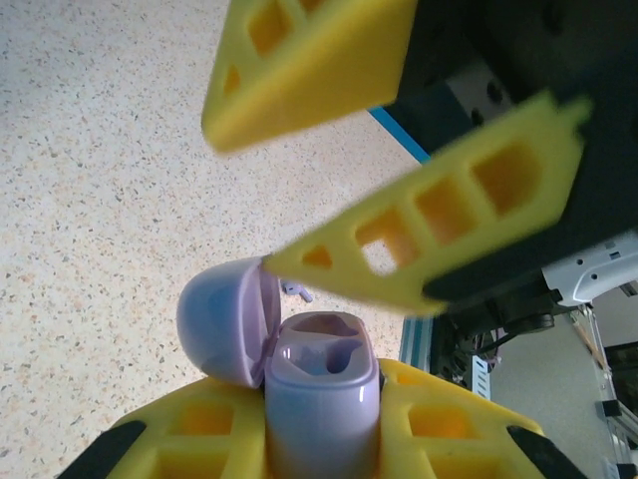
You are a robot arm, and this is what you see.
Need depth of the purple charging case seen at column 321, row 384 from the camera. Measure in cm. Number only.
5.9

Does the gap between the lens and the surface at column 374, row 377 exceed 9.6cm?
no

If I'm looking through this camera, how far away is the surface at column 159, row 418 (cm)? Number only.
6.3

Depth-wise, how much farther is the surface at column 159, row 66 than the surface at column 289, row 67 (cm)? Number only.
30.1

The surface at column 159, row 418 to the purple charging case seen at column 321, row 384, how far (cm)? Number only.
2.7

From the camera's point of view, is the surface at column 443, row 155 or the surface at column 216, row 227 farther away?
surface at column 216, row 227

